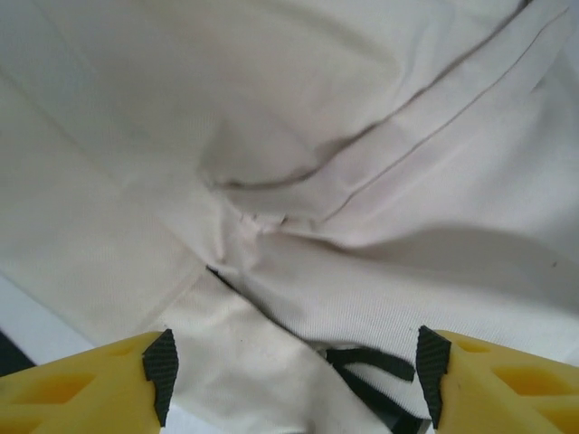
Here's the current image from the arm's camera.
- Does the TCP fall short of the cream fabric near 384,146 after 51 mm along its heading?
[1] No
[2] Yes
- [2]
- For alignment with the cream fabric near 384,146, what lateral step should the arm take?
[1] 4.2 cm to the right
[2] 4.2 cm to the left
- [1]
